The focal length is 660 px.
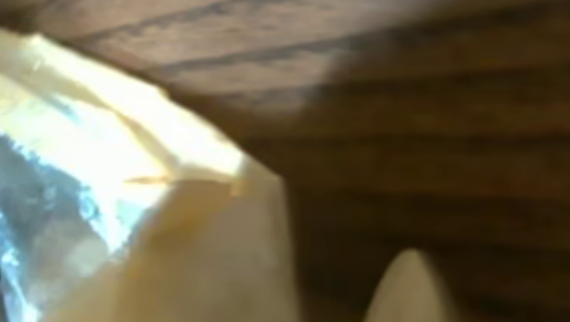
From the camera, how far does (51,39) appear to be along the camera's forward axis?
0.113 metres

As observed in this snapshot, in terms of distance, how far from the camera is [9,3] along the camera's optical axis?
11.5 cm

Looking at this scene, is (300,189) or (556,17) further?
(300,189)

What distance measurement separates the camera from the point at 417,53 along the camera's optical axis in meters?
0.076

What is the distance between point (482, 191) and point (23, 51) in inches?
2.99

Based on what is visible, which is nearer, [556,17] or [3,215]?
[556,17]

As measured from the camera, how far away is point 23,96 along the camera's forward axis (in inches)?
3.75

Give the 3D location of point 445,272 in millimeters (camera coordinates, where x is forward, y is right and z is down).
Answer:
(87, 20, 14)

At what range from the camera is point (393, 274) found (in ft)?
0.299

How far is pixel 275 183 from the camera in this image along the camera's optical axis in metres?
0.095

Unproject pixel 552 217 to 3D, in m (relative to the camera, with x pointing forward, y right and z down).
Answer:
(0.075, 0.029, 0.006)

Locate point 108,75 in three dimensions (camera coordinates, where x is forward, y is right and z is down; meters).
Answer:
(0.104, -0.029, -0.014)

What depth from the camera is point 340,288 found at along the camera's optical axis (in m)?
0.099

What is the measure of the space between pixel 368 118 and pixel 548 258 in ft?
0.085

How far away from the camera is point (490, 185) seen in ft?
0.256

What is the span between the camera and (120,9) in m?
0.100

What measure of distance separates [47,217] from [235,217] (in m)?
0.030

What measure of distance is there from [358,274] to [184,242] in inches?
1.03

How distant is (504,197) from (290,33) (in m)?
0.032

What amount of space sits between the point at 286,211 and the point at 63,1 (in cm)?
5.2
